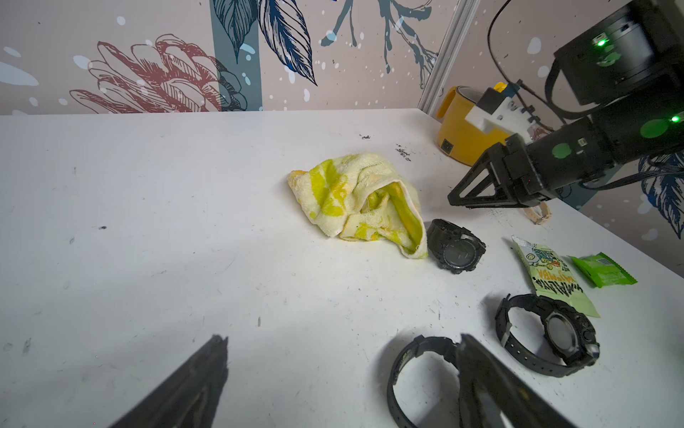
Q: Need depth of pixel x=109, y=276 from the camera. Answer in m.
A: About 0.219 m
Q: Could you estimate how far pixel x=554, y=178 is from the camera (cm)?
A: About 26.1 cm
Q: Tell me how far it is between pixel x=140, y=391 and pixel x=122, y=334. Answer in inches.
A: About 1.8 in
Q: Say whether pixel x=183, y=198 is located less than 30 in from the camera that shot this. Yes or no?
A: Yes
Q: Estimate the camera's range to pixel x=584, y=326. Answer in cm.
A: About 23.2 cm
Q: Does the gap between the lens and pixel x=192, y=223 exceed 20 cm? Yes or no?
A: Yes
